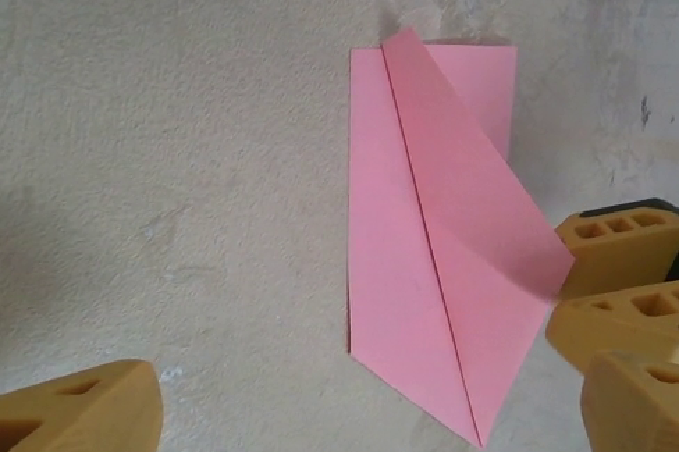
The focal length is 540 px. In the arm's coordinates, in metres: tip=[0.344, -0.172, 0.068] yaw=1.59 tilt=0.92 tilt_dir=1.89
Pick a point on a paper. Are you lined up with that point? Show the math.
Paper: pixel (458, 263)
Spot straight below the gripper: (190, 295)
Gap right in the image ≈ 0.109 m
Gap up in the image ≈ -0.022 m, after correcting for the viewing angle (in raw pixels, the point is above the landing spot)
Image right, in the arm's axes = (cos(yaw), sin(yaw)) = (cos(1.59), sin(1.59)) = (-0.019, 1.000)
Image up, in the arm's axes = (-sin(yaw), cos(yaw)) = (-1.000, -0.019)
Move = gap right × image right + gap up × image up = 0.109 × (-0.019, 1.000) + (-0.022) × (-1.000, -0.019) = (0.020, 0.109) m
Goal = tip + move = (0.344, -0.172) + (0.020, 0.109) = (0.364, -0.063) m
Length of the move = √(0.020² + 0.109²) = 0.111 m
Lined up (within 0.02 m)? 0.111 ≥ 0.02, so no
